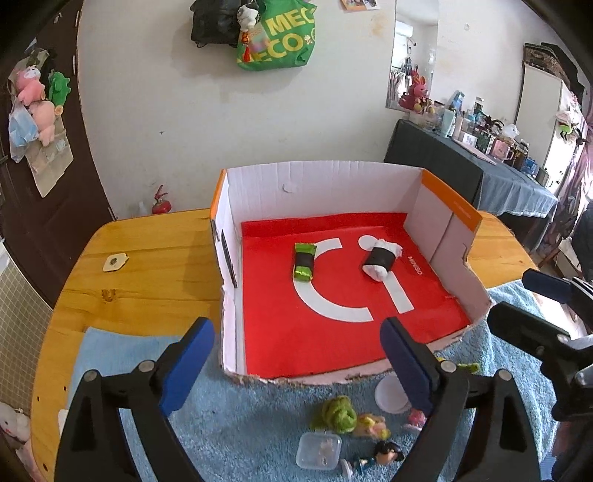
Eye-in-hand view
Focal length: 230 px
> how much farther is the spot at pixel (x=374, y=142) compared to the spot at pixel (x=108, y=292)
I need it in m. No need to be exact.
By about 0.91 m.
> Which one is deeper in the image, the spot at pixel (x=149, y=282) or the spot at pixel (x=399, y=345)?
It would be the spot at pixel (x=149, y=282).
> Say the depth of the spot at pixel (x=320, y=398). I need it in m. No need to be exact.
0.17 m from the camera.
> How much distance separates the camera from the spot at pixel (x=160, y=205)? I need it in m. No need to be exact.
1.16 m or so.
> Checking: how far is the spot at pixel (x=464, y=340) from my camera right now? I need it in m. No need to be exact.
Maybe 0.21 m.
